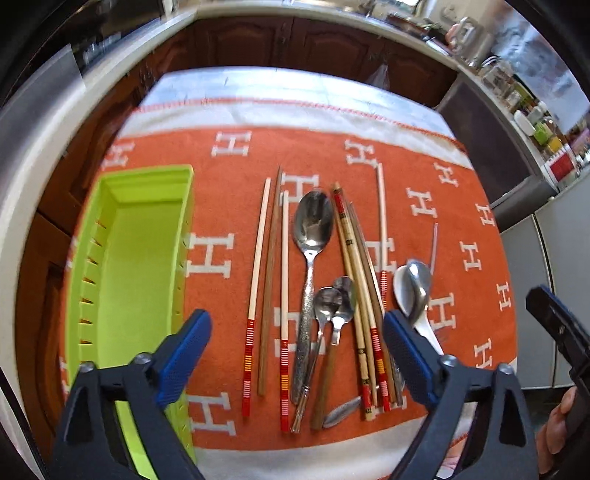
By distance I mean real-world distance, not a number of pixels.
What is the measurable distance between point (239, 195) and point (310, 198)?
0.078 metres

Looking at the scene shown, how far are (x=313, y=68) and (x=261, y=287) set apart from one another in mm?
915

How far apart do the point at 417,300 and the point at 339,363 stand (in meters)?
0.102

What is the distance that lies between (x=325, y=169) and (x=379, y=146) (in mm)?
120

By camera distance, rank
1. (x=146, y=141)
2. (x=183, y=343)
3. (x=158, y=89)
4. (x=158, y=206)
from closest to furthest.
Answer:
(x=183, y=343) → (x=158, y=206) → (x=146, y=141) → (x=158, y=89)

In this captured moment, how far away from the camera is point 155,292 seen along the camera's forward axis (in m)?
0.188

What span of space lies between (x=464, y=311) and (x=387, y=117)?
14.49 inches

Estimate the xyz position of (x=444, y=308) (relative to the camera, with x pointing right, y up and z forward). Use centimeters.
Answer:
(18.9, -7.2, 23.4)

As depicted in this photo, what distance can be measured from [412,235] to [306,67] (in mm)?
838

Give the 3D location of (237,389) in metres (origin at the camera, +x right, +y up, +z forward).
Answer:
(-0.051, -0.124, 0.173)

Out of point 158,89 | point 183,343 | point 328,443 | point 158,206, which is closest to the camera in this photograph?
point 183,343

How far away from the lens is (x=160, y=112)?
0.895ft

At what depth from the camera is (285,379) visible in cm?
18.0

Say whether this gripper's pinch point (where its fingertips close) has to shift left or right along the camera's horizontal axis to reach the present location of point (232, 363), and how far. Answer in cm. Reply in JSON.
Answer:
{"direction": "left", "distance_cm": 5.5}

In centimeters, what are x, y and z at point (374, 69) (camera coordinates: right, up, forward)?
(33.4, 75.2, 67.7)

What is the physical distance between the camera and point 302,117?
12.07 inches

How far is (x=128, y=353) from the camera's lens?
160mm

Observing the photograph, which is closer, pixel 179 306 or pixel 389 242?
pixel 179 306

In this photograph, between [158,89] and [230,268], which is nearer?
[230,268]

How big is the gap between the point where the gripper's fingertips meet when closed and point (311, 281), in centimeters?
8.6

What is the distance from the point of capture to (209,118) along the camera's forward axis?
0.915 feet

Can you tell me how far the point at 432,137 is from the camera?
1.202 ft

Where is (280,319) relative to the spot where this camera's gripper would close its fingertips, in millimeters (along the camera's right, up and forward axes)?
(-12, -28, 72)

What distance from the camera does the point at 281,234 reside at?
0.232 metres

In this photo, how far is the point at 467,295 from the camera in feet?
0.810

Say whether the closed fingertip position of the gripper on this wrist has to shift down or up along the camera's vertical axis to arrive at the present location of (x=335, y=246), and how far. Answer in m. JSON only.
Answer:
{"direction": "up", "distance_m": 0.039}

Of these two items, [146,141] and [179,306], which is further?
[146,141]
